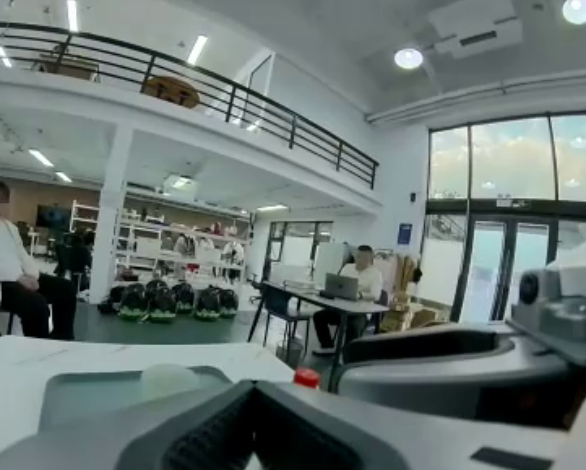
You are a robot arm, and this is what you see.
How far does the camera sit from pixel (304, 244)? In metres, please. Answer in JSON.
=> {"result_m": 7.2}
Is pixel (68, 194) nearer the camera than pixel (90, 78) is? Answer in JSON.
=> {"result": false}
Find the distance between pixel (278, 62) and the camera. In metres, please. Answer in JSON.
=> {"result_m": 4.3}
